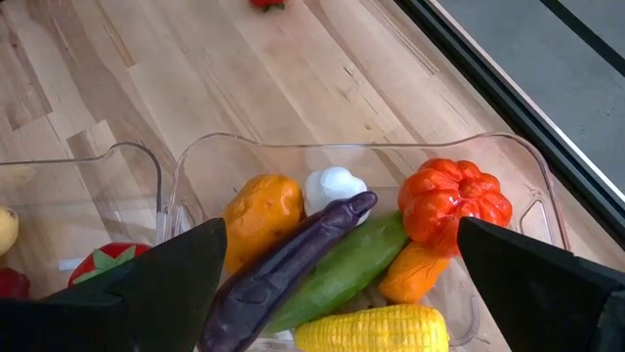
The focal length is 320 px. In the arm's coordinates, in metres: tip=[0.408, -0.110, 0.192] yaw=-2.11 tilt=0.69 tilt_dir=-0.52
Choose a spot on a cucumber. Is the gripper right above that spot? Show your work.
Cucumber: pixel (342, 269)
Going straight down, the gripper lands at: (334, 264)
Offset right in the picture ~ 0.006 m
Offset up in the picture ~ -0.004 m
Picture right, in the arm's axes = (cos(yaw), sin(yaw)) = (cos(-2.11), sin(-2.11)) = (-0.513, -0.858)
Picture up, in the arm's axes = (-sin(yaw), cos(yaw)) = (0.858, -0.513)
Move = offset right * picture right + offset up * picture up = 0.006 * (-0.513, -0.858) + (-0.004) * (0.858, -0.513) = (-0.007, -0.003) m
Goal = tip + move = (0.408, -0.110) + (-0.007, -0.003) = (0.401, -0.113) m
Length of the move = sqrt((-0.007)**2 + (-0.003)**2) = 0.008 m
Lined up (within 0.02 m)? 0.008 < 0.02, so yes
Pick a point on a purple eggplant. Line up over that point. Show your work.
Purple eggplant: pixel (294, 258)
Going straight down, the gripper lands at: (334, 264)
Offset right in the picture ~ -0.030 m
Offset up in the picture ~ 0.001 m
Picture right, in the arm's axes = (cos(yaw), sin(yaw)) = (cos(-2.11), sin(-2.11)) = (-0.513, -0.858)
Picture up, in the arm's axes = (-sin(yaw), cos(yaw)) = (0.858, -0.513)
Move = offset right * picture right + offset up * picture up = -0.030 * (-0.513, -0.858) + 0.001 * (0.858, -0.513) = (0.016, 0.025) m
Goal = tip + move = (0.408, -0.110) + (0.016, 0.025) = (0.424, -0.085) m
Length of the move = sqrt(0.016**2 + 0.025**2) = 0.030 m
Already lined up (within 0.02 m)? 0.030 >= 0.02, so no
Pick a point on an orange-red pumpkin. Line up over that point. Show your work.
Orange-red pumpkin: pixel (454, 199)
Going straight down, the gripper lands at: (334, 264)
Offset right in the picture ~ 0.084 m
Offset up in the picture ~ 0.041 m
Picture right, in the arm's axes = (cos(yaw), sin(yaw)) = (cos(-2.11), sin(-2.11)) = (-0.513, -0.858)
Picture up, in the arm's axes = (-sin(yaw), cos(yaw)) = (0.858, -0.513)
Move = offset right * picture right + offset up * picture up = 0.084 * (-0.513, -0.858) + 0.041 * (0.858, -0.513) = (-0.008, -0.093) m
Goal = tip + move = (0.408, -0.110) + (-0.008, -0.093) = (0.400, -0.203) m
Length of the move = sqrt((-0.008)**2 + (-0.093)**2) = 0.093 m
Already lined up (within 0.02 m)? 0.093 >= 0.02, so no
